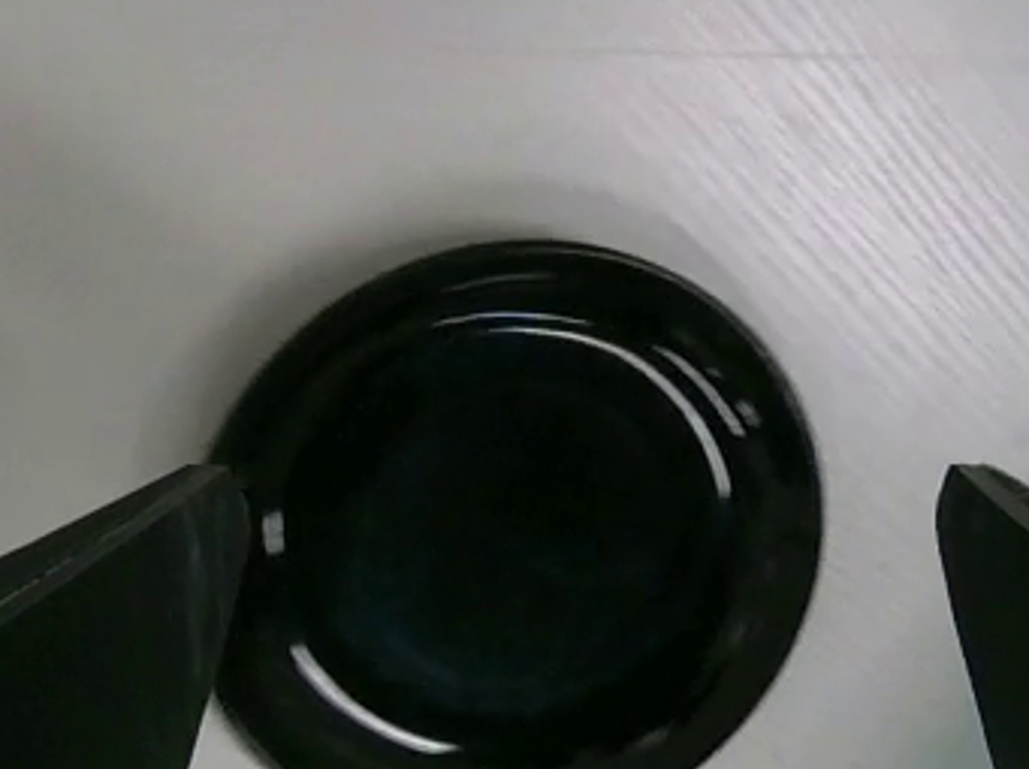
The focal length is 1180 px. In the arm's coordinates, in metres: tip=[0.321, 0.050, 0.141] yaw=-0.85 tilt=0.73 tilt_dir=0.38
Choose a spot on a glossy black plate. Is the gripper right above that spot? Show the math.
Glossy black plate: pixel (523, 465)
Where the gripper would land: (451, 331)
Gap right in the picture ≈ 0.016 m
Gap up in the picture ≈ -0.034 m
Picture right, in the arm's axes = (cos(yaw), sin(yaw)) = (cos(-0.85), sin(-0.85)) = (0.660, -0.751)
Picture up, in the arm's axes = (-sin(yaw), cos(yaw)) = (0.751, 0.660)
Move = gap right · picture right + gap up · picture up = 0.016 · (0.660, -0.751) + (-0.034) · (0.751, 0.660) = (-0.015, -0.034) m
Target = tip + move = (0.321, 0.050) + (-0.015, -0.034) = (0.306, 0.016) m
Length of the move = √((-0.015)² + (-0.034)²) = 0.037 m
Lined up (within 0.02 m)? 0.037 ≥ 0.02, so no
